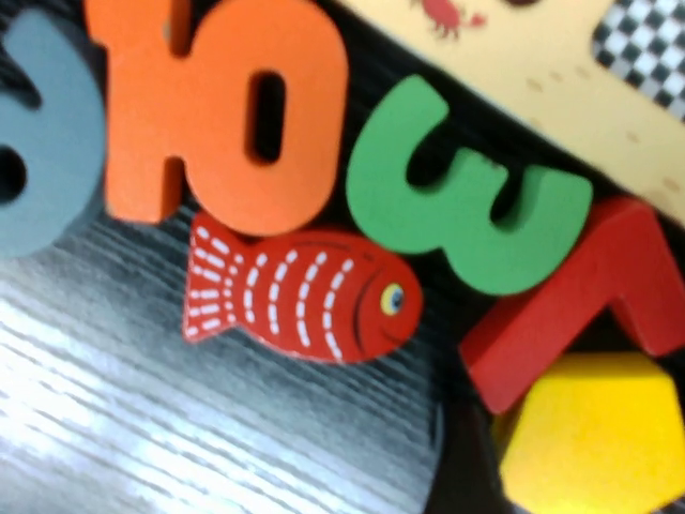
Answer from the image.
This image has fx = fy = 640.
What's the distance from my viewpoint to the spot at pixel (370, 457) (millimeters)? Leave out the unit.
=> 133
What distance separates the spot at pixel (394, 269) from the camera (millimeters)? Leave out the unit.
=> 110
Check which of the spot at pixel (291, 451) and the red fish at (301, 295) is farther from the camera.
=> spot at pixel (291, 451)
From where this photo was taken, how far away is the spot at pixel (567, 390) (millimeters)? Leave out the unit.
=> 116
